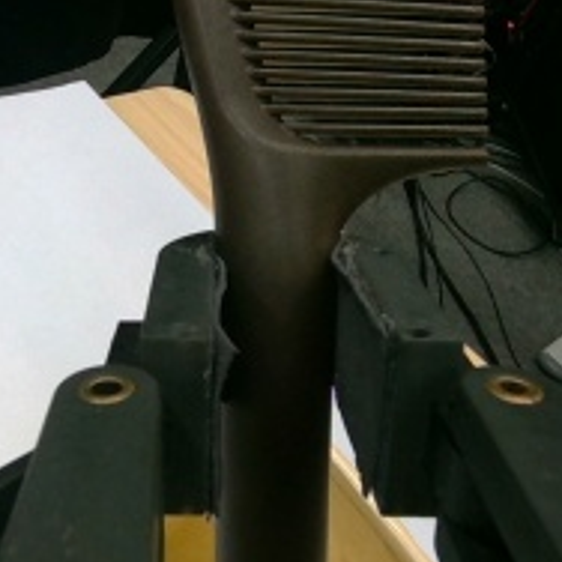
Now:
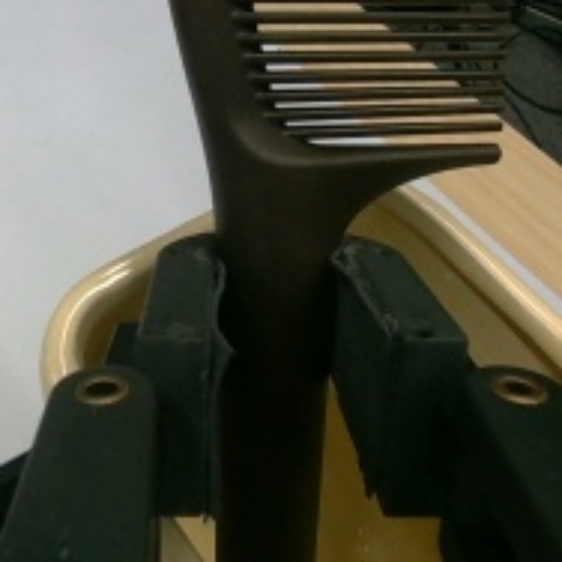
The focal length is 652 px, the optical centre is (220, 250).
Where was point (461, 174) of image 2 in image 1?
hidden
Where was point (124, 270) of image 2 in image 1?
hidden
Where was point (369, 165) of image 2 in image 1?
on the gripper
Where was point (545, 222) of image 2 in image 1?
hidden
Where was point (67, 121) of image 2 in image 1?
[69, 311]
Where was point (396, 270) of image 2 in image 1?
on the gripper
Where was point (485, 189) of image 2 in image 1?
hidden
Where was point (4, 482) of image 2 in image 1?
on the gripper
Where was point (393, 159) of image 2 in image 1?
on the gripper
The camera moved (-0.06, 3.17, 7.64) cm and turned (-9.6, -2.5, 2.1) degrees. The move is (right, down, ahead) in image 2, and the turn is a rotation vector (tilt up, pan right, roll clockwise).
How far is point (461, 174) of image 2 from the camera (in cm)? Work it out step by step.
Match in image 1: hidden, so can't triangulate
Estimated depth: about 31.9 cm
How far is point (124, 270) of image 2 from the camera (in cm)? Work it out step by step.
Match in image 1: hidden, so can't triangulate
Estimated depth: about 9.0 cm
